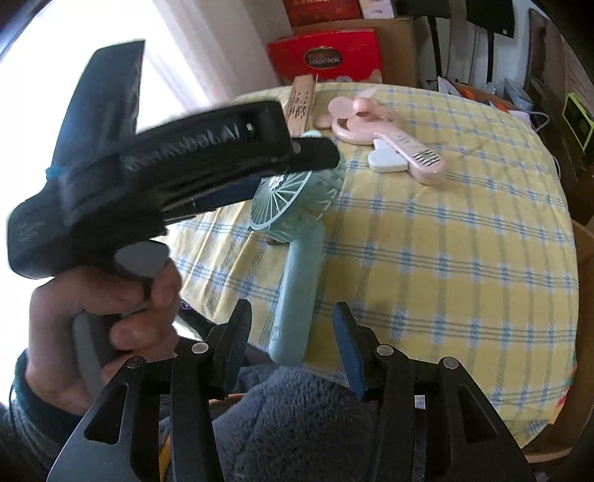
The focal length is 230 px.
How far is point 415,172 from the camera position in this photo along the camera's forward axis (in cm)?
17.3

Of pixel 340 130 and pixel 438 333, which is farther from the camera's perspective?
pixel 340 130

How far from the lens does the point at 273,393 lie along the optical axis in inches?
5.43

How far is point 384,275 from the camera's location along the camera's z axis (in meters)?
0.151

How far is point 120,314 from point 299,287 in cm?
10.4

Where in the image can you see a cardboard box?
(585, 256)

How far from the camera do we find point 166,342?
0.104 metres

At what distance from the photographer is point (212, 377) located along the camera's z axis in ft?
0.215

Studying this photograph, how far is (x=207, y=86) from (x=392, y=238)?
48.9 centimetres

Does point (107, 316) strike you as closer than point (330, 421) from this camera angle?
Yes

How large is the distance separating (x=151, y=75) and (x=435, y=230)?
575 mm

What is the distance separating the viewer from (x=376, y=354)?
73mm

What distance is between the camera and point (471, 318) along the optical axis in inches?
4.49

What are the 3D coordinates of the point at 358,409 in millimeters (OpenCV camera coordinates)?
(42, 102, 112)

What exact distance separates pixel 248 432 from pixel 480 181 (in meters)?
0.291

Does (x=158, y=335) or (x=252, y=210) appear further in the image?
(x=252, y=210)

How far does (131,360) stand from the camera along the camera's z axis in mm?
65

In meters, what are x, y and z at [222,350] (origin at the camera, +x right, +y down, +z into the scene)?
(-0.026, 0.040, 0.078)
